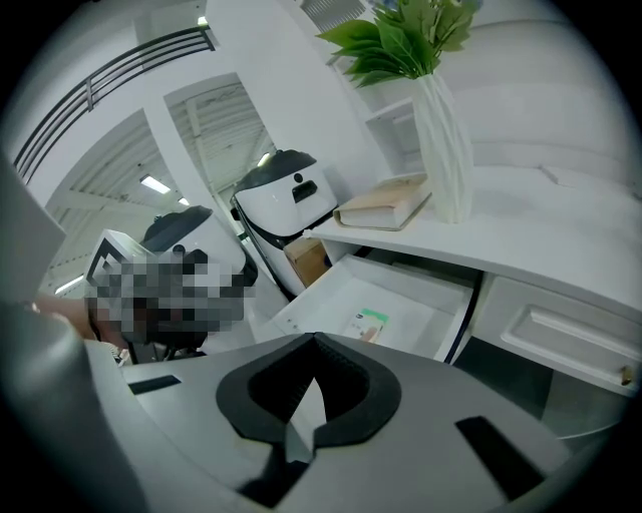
- the spot at x=360, y=264 observed depth: 42.3 centimeters.
- pixel of the drawer: x=421, y=294
- the spot at x=196, y=157 depth: 223.5 centimeters.
